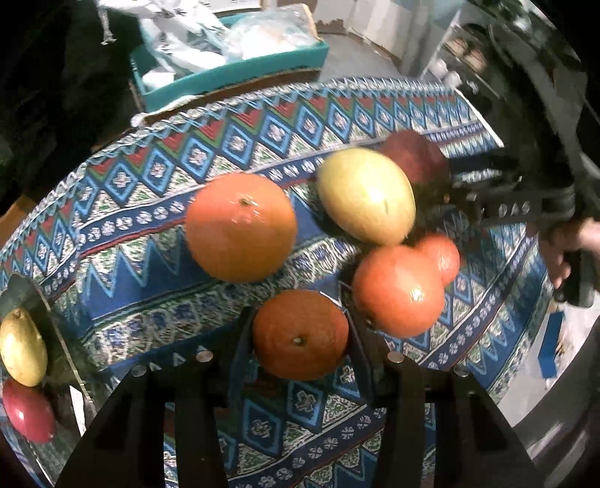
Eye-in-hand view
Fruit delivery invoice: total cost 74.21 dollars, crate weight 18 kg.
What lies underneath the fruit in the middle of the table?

a blue patterned cloth

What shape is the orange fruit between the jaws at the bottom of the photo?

round

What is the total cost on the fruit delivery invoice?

74.21 dollars

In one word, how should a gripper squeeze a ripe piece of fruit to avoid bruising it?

gently

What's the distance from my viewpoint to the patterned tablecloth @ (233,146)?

18.0 cm

